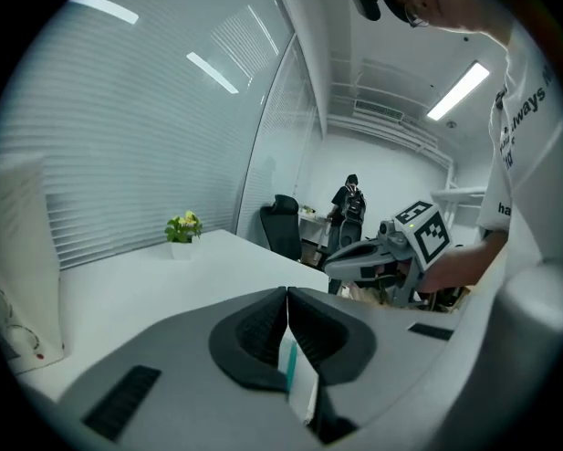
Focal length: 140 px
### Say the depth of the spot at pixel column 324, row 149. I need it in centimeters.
It's 262.9 cm away.

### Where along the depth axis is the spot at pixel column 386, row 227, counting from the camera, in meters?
Looks like 0.186 m.

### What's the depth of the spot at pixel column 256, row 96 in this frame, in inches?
It's 22.9 in away.

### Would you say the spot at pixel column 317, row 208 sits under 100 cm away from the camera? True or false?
false

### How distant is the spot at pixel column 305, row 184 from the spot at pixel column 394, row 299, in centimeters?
Somewhere around 224.0 cm.

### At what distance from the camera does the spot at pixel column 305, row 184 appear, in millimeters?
It's about 2242 mm away.

